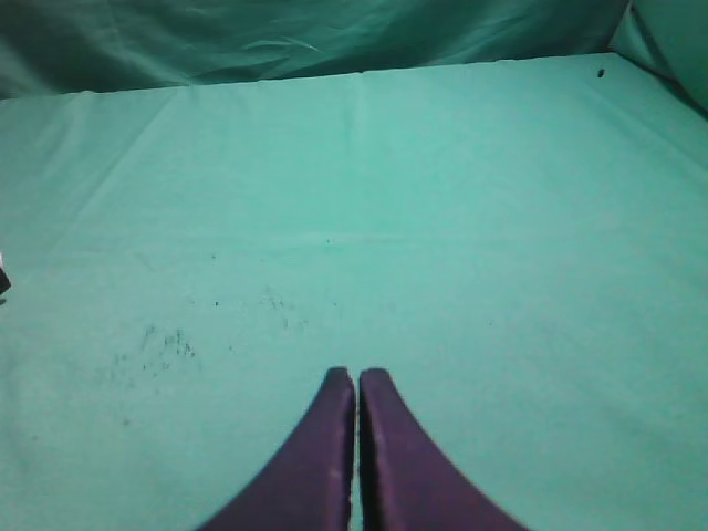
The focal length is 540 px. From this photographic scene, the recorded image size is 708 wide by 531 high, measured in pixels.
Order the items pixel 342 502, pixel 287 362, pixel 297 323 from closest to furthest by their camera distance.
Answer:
pixel 342 502 < pixel 287 362 < pixel 297 323

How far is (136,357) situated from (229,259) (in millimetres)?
97

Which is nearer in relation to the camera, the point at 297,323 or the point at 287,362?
the point at 287,362

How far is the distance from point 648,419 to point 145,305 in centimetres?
30.0

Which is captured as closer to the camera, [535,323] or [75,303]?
[535,323]

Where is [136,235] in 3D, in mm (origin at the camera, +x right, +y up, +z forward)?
(-174, 9, 433)

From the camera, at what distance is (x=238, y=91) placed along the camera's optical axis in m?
0.663

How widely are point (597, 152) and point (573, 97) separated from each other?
0.363ft

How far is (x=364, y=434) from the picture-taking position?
9.4 centimetres

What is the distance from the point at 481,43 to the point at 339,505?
675 millimetres

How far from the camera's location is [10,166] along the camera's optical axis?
1.838 ft

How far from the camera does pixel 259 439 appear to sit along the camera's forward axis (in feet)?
0.895

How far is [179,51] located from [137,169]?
0.264 meters

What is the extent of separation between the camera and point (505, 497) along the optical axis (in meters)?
0.237

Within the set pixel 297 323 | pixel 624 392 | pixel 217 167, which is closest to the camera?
pixel 624 392

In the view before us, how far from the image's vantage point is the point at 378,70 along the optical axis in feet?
2.289

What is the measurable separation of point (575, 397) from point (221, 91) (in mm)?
551

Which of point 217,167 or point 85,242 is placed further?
point 217,167

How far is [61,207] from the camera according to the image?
0.481 metres

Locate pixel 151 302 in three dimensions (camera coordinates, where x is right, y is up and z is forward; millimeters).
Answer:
(-138, -38, 366)

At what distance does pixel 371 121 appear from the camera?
0.555m

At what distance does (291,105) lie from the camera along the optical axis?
2.000 ft

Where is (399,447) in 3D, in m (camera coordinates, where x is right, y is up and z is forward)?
(0.007, -0.031, 0.083)
